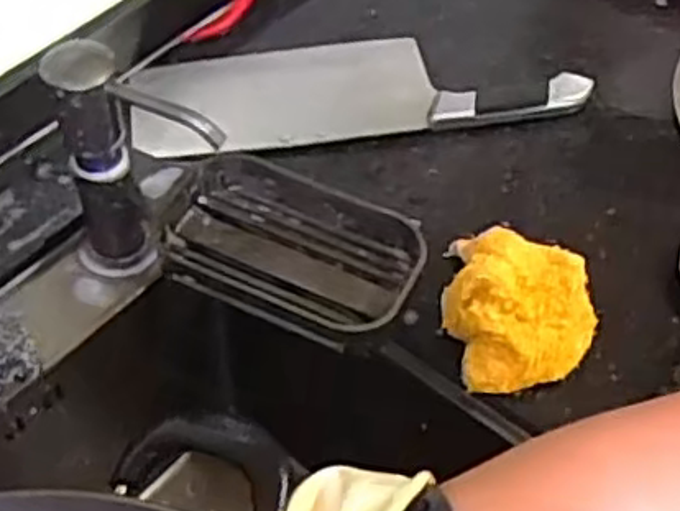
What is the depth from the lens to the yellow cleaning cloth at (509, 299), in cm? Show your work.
Edge pixels: (508, 226), (508, 394)
Real size across the line of sight ≈ 9.8 cm
Size in pixels = 394 − 226 = 168 px
Focal length ≈ 990 px
Distance = focal length × real size ÷ size in pixels = 990 × 9.8 ÷ 168 = 57.8 cm
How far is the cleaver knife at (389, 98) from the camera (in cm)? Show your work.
Edge pixels: (133, 133), (593, 80)
Real size across the line of sight ≈ 33.5 cm
Size in pixels = √((593 − 133)² + (133 − 80)²) = 463 px
Distance = focal length × real size ÷ size in pixels = 990 × 33.5 ÷ 463 = 71.6 cm
